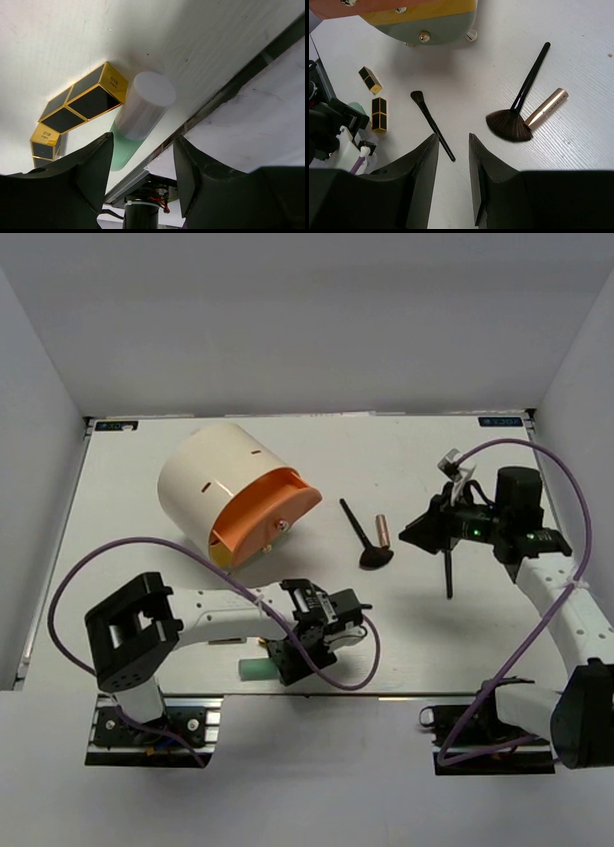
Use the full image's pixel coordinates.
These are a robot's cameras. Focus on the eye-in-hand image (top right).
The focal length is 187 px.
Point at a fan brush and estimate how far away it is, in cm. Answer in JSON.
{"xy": [512, 123], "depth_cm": 30.8}
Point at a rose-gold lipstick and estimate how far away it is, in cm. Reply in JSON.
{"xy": [547, 108], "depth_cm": 29.1}
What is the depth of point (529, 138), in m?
0.301
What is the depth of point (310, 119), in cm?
25.3
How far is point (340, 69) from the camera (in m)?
0.522
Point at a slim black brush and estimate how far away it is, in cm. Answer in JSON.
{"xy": [430, 121], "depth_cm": 36.9}
